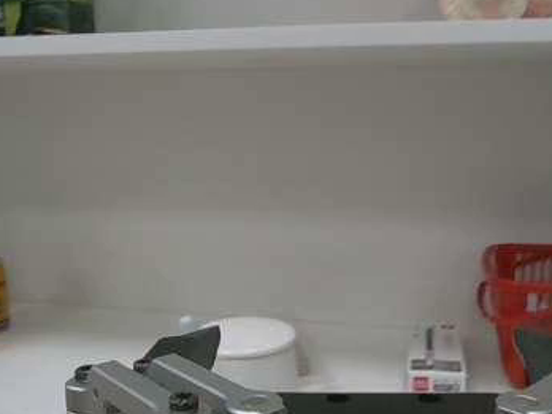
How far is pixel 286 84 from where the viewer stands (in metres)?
0.780

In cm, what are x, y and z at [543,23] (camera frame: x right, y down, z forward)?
(20.9, -14.4, 46.5)

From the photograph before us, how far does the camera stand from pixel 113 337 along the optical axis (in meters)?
0.788

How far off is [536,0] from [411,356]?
0.368 meters

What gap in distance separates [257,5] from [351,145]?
8.26 inches

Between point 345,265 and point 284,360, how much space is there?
0.314 metres

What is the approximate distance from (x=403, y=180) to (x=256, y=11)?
0.279 meters

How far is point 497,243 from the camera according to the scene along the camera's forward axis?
2.401 ft

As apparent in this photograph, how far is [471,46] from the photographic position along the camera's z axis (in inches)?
19.95

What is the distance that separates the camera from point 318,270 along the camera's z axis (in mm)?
806

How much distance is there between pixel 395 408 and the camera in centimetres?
13.3

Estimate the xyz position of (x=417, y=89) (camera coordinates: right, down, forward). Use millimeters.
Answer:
(170, -141, 731)

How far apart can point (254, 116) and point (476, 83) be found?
0.278m

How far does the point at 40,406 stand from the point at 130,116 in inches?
15.48

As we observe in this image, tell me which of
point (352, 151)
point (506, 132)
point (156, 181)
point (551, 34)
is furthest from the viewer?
point (156, 181)

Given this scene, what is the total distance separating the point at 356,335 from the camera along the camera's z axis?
2.497 feet

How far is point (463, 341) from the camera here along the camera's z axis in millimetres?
722

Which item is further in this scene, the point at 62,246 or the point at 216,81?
the point at 62,246

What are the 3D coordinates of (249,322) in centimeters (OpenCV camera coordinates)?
(-2.1, 9.9, 53.7)

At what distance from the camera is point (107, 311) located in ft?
2.921

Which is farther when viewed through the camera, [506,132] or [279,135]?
[279,135]

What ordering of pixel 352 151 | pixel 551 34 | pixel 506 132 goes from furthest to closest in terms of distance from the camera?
pixel 352 151, pixel 506 132, pixel 551 34
